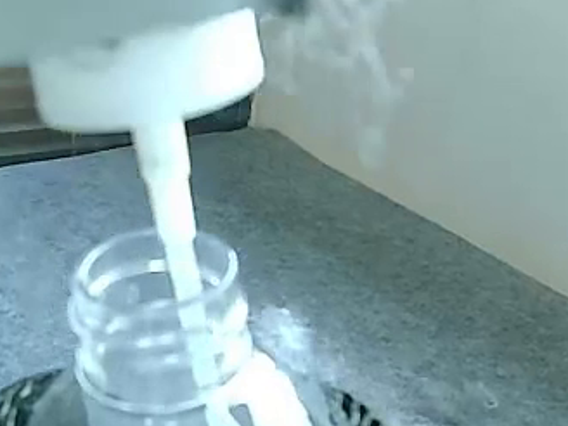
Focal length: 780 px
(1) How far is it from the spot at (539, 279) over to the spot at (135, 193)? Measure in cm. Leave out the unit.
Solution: 33.2
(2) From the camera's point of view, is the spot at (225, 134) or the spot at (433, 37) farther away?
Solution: spot at (225, 134)
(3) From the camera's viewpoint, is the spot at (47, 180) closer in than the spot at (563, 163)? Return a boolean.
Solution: False
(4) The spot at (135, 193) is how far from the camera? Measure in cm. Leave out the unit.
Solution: 67.1
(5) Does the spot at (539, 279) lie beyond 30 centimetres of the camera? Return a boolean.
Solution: True
